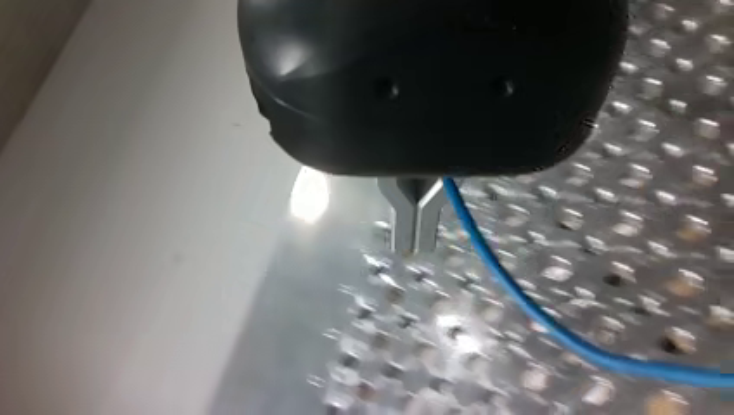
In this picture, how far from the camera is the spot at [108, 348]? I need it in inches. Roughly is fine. around 50 inches
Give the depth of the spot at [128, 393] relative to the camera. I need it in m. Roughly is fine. around 1.19 metres
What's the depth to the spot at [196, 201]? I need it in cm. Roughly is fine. around 137 centimetres
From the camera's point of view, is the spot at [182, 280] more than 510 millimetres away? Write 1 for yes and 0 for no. 1
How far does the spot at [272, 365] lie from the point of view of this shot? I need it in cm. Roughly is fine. around 23 centimetres
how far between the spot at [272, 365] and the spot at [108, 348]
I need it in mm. around 1231 millimetres
